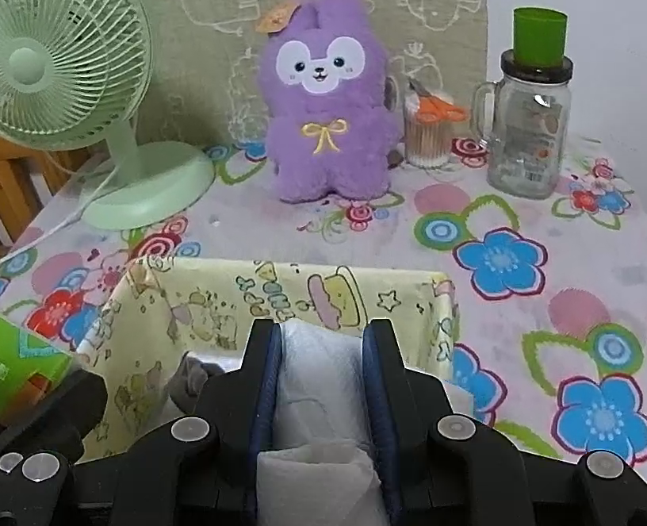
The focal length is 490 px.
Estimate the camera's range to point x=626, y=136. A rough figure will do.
About 55 cm from the camera.
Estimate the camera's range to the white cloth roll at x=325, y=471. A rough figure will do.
About 8 cm from the camera.
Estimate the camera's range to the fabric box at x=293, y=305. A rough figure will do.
About 30 cm from the camera.
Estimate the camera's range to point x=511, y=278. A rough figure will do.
About 40 cm from the camera.
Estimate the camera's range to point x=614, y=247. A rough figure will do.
About 41 cm from the camera.
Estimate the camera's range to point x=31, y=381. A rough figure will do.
About 12 cm from the camera.
